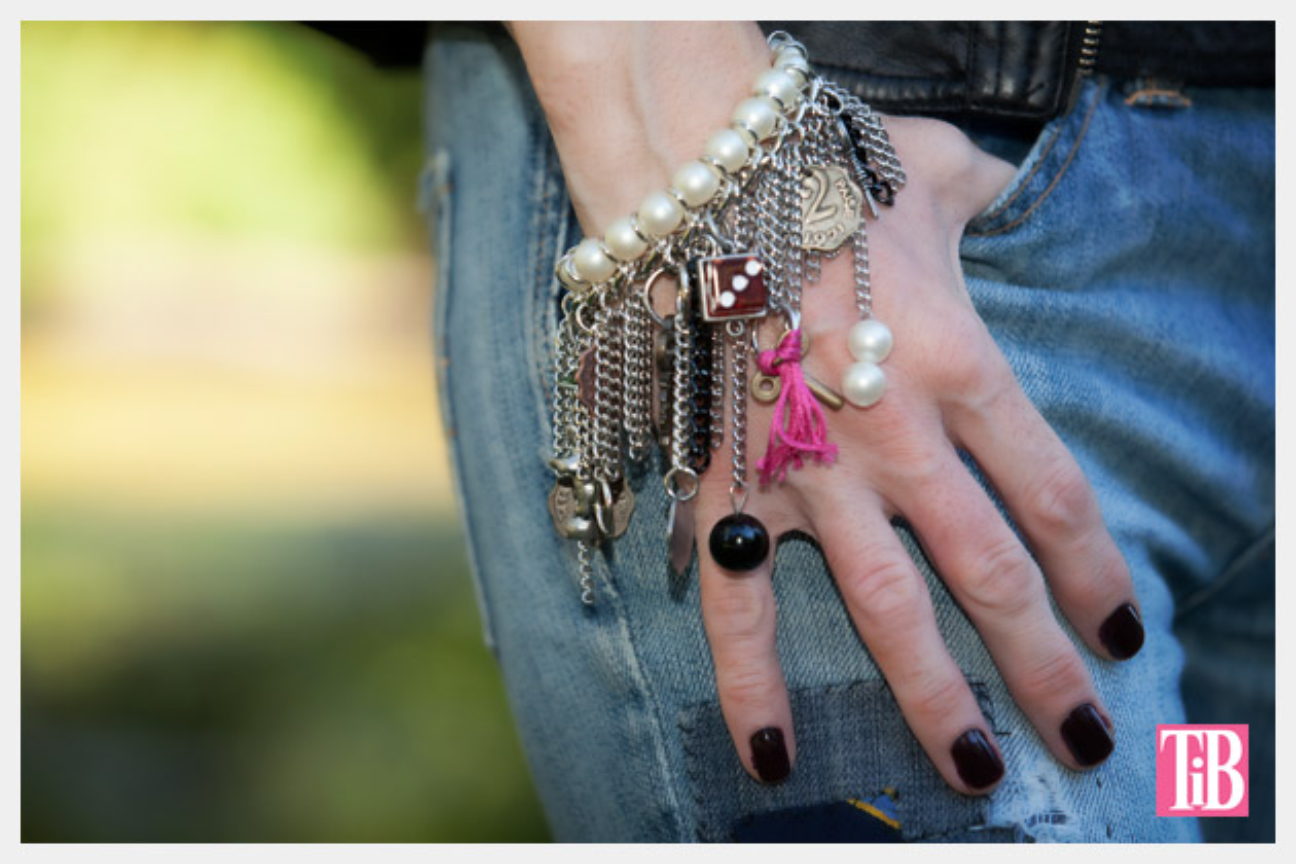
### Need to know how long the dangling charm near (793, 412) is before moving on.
0.033 metres

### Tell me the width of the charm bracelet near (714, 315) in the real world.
0.081 metres

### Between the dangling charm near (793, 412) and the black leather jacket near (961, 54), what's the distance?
0.105 metres

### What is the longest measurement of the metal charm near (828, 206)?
0.020 metres

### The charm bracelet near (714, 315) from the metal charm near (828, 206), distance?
0.039 metres

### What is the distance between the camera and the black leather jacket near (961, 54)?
0.389 metres

